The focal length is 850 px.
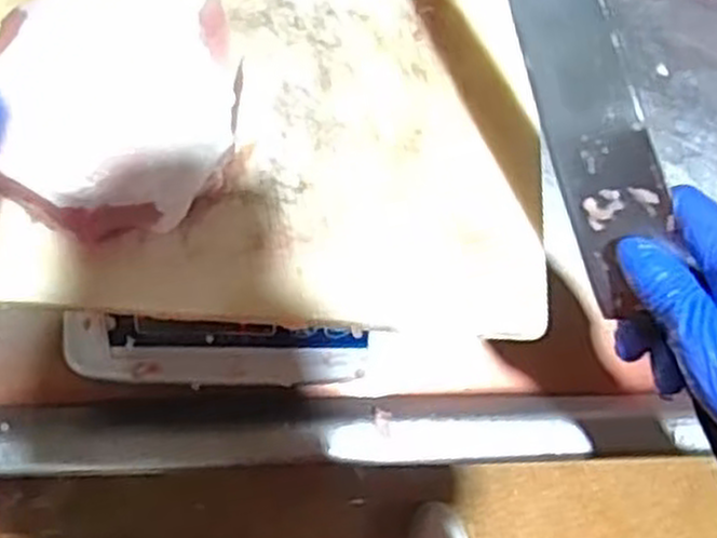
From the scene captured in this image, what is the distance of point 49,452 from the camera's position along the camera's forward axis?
1.839 ft

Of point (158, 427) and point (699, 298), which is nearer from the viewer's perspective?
point (699, 298)

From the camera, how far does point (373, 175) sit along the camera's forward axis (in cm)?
46.7

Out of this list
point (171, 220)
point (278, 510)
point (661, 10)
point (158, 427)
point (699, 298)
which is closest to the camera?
point (699, 298)

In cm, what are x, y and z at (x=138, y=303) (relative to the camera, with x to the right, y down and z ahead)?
(-11.3, 1.7, 43.7)

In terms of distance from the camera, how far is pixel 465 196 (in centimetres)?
46.0

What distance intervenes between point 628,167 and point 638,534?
44.61 inches

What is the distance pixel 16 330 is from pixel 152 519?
2.746 feet

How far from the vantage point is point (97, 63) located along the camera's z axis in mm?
415

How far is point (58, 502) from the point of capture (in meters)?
1.383

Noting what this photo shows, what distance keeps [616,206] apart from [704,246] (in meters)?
0.042

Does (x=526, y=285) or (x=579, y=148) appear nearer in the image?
(x=579, y=148)

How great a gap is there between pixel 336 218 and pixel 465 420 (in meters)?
0.205

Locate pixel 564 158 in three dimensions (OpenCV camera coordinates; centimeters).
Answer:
(9.7, -5.3, 40.5)

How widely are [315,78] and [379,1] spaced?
6.3 centimetres

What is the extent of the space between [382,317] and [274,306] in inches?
2.23

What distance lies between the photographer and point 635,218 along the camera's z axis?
1.309 feet

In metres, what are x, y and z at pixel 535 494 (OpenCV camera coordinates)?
(0.281, 0.357, 1.427)

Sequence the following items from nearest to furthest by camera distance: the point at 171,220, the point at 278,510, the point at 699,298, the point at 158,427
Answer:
1. the point at 699,298
2. the point at 171,220
3. the point at 158,427
4. the point at 278,510

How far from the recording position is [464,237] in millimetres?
451

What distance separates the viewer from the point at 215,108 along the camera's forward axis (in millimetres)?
424

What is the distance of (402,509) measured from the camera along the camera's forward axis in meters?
1.426

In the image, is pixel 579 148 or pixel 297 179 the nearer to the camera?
pixel 579 148
